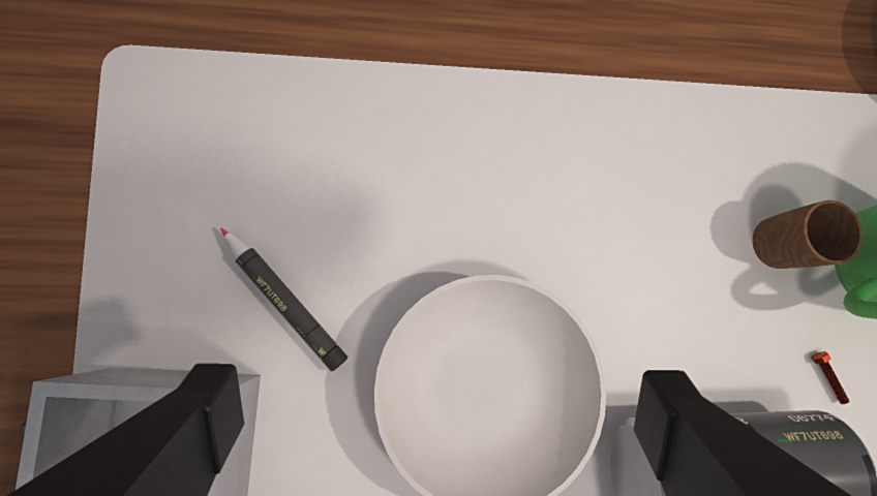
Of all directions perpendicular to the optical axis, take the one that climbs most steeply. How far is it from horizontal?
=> 11°
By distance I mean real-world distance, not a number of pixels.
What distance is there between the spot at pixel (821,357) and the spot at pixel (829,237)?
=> 7.7 cm
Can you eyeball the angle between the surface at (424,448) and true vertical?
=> 48°
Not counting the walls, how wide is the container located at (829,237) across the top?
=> 3.4 cm
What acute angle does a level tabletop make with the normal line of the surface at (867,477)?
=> 82°
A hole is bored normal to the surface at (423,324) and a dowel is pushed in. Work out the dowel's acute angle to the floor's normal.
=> 47°
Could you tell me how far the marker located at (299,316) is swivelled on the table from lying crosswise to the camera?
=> 48°
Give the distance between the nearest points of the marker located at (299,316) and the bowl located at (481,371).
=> 2.5 cm
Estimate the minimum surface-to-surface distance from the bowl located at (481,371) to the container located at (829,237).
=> 13.8 cm
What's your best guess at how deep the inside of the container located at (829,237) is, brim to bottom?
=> 4.2 cm
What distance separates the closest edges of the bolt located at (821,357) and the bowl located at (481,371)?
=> 15.6 cm
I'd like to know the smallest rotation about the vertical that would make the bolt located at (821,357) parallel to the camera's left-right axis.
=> 64°
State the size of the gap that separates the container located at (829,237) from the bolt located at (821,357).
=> 5.8 cm
